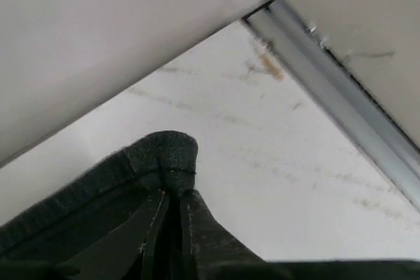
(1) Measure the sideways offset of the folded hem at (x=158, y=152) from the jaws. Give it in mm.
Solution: It's 5 mm left.
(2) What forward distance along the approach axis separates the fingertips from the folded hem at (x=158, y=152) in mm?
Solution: 9 mm ahead.
